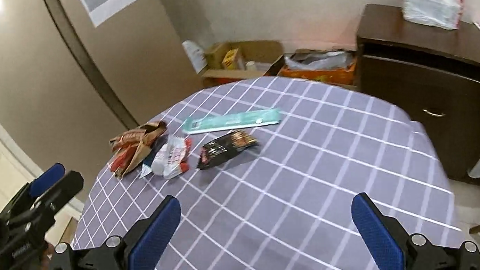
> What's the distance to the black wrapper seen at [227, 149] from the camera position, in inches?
Maybe 10.5 in.
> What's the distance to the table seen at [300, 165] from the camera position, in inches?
Maybe 9.6 in.
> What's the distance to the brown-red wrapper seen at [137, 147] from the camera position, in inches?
Maybe 10.9 in.
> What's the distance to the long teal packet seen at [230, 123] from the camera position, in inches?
Maybe 12.4 in.
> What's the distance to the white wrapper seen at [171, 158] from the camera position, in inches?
Maybe 11.2 in.
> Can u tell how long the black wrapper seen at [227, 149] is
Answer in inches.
My estimate is 3.0 in.
